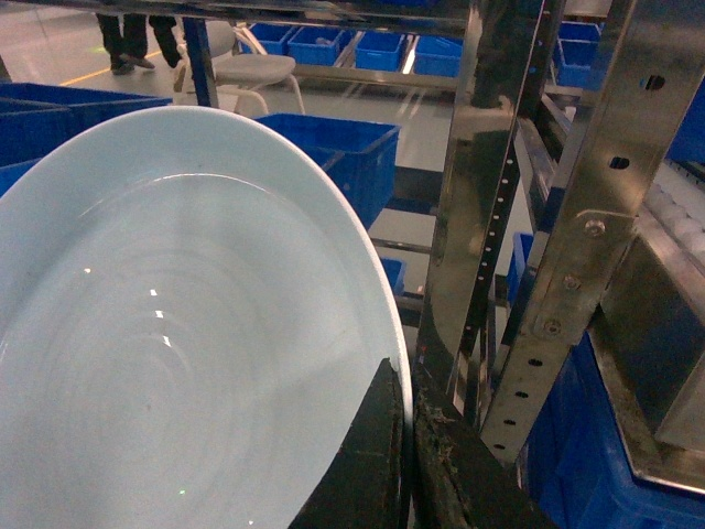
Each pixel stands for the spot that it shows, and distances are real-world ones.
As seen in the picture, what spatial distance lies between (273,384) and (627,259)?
29.8 centimetres

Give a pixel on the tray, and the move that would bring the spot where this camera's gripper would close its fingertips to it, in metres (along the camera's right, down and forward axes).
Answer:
[177,332], offset (-0.066, -0.005, 0.037)

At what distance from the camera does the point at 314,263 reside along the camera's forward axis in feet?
0.397

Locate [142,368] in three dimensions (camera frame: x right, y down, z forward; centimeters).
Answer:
(-6.8, 3.0, 13.9)

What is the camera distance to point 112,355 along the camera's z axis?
5.65 inches

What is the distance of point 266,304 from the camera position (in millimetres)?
129

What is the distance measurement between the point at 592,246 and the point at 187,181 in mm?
304

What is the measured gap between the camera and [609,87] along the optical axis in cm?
26.9

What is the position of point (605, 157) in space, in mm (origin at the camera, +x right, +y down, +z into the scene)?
(166, -79, 296)

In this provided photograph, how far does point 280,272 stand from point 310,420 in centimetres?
4.2

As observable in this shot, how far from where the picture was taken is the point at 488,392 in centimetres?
46.5

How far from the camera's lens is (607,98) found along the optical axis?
27.3 centimetres

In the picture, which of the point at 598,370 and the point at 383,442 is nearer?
the point at 383,442

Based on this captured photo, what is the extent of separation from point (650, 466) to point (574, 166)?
202mm

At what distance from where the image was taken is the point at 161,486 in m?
0.126

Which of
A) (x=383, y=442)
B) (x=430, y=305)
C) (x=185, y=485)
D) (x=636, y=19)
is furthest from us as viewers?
(x=430, y=305)

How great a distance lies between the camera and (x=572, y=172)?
30.9 cm

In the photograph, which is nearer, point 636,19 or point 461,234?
point 636,19
